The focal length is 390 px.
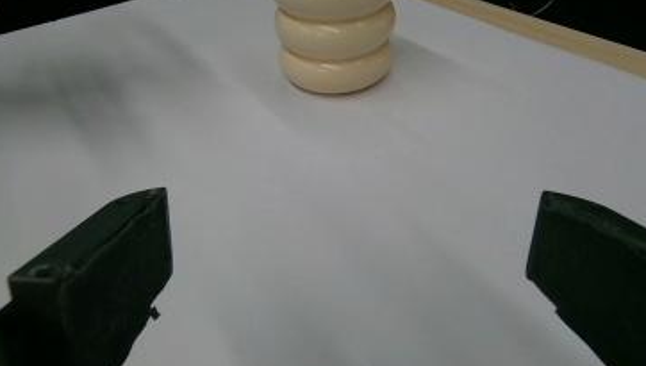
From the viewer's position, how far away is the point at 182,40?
0.428m

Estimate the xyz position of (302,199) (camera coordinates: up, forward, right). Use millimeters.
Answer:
(-10, 254, -14)

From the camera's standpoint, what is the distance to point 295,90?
0.345m

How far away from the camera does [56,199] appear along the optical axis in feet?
0.863

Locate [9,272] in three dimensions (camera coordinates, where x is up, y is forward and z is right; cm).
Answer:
(-5.3, 22.2, -18.4)

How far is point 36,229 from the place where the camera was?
245mm

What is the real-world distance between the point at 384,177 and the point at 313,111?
0.094 meters

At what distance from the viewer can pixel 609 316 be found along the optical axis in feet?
0.226

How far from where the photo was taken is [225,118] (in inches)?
12.57

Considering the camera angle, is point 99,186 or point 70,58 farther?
point 70,58

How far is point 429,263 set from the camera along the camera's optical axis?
0.714 feet

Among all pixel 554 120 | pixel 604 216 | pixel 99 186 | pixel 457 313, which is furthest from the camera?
pixel 554 120

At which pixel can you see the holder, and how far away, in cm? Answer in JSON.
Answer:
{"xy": [334, 27], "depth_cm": 29.3}

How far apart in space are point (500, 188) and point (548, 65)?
0.178 metres

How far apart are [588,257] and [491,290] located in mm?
146

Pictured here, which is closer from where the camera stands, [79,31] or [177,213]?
[177,213]

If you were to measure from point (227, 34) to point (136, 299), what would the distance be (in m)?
0.409

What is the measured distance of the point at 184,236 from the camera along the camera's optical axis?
0.777 ft
